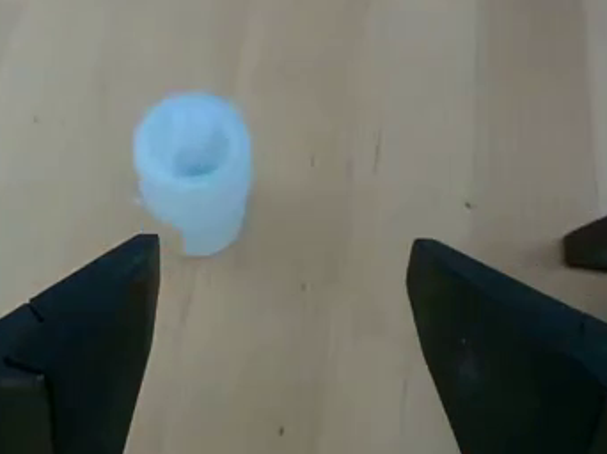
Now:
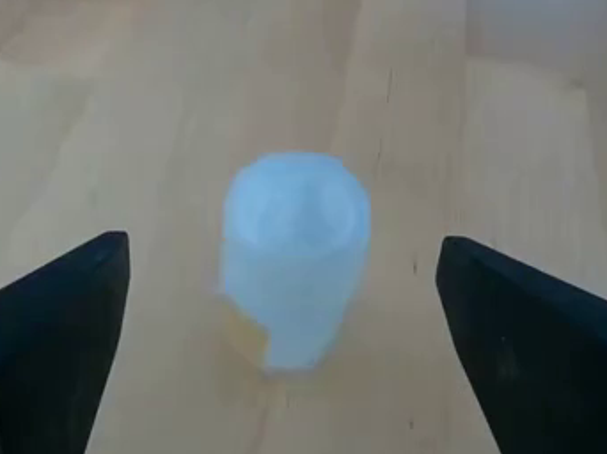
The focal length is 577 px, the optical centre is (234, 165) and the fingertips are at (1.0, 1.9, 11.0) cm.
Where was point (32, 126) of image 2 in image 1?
out of view
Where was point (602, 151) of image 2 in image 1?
[483, 41]
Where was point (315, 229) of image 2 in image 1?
[210, 161]
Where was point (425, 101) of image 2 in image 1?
[328, 1]
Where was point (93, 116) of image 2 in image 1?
[21, 37]
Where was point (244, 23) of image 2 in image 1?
out of view
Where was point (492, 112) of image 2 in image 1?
[389, 8]
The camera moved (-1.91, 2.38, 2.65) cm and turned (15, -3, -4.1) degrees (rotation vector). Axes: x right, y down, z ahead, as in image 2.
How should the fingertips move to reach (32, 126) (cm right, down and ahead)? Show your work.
Same point in image 1: out of view, so can't triangulate
Estimated depth ≈ 21.4 cm
Right of the camera = (x - centre x) × depth / focal length = (32 - 234) × 21.4 / 577 = -7.5 cm
Down from the camera = (y - centre y) × depth / focal length = (126 - 165) × 21.4 / 577 = -1.4 cm
From the fingertips = (right, down, depth) - fingertips = (-7.5, -1.4, 21.4) - (1.0, 1.9, 11.0) = (-8.5, -3.3, 10.4) cm
Between the fingers? no
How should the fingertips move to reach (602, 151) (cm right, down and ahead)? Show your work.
Same point in image 1: (483, 41)
Lens distortion: small
Corrected for the turn = (483, 41) rotated by (-15, 3, 4.1) degrees = (518, 212)
Shift in x = 518 - 602 = -84 px
Pixels from centre = 518 - 234 = 284 px
Depth = (focal length × move right - pixels from centre × move ahead) / shift = (577 × (-1.91) - 284 × 2.65) / (-84) = (-1102.07 - 752.6) / (-84) = -1854.67 / (-84) = 22.1 cm
Right of the camera ≈ 14.3 cm
Down from the camera ≈ -0.5 cm
From the fingertips = (right, down, depth) - fingertips = (14.3, -0.5, 22.1) - (1.0, 1.9, 11.0) = (13.3, -2.4, 11.1) cm
Between the fingers? no
